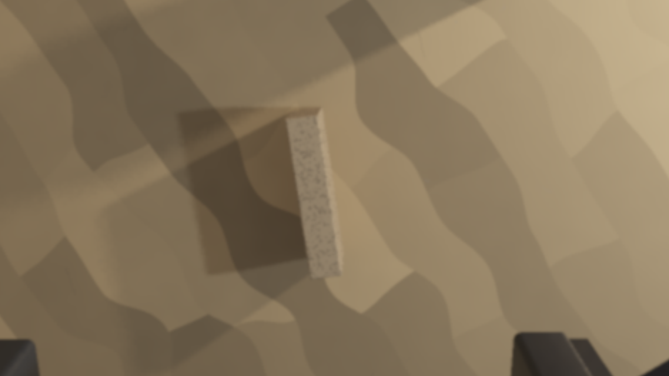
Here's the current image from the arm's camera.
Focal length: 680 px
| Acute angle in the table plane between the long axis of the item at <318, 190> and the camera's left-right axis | 82° |
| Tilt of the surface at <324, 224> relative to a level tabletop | 1° |
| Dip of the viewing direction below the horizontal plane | 77° |
